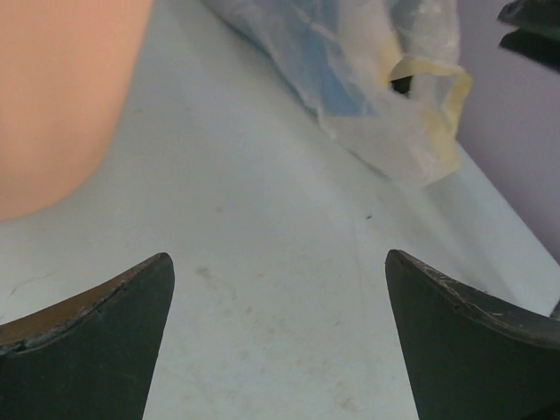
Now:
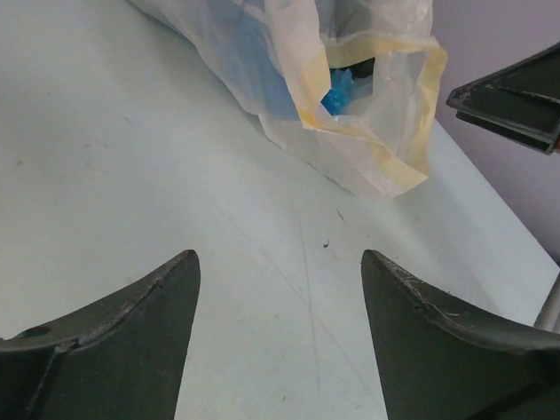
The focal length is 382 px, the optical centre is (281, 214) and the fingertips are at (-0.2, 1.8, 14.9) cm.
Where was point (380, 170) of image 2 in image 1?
[428, 143]
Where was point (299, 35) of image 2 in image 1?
[374, 22]
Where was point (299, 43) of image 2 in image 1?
[374, 27]
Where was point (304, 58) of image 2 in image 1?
[379, 37]
